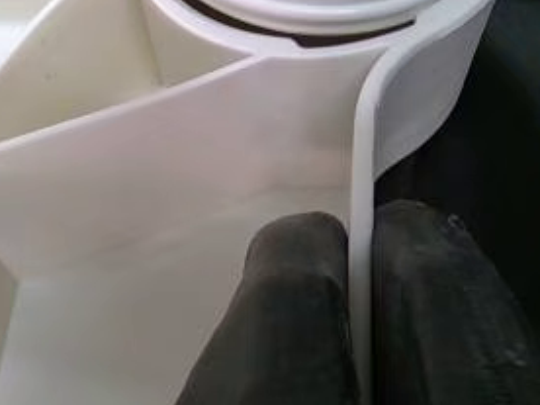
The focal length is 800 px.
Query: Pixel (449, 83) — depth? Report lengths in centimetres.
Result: 13.4 cm
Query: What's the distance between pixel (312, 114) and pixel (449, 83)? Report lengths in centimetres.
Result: 2.7 cm
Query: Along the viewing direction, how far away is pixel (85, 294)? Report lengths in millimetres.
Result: 145 mm
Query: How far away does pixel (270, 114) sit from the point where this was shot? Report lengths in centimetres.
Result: 12.1 cm
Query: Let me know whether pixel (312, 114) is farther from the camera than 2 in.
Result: Yes
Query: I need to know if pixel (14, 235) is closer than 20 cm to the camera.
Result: Yes
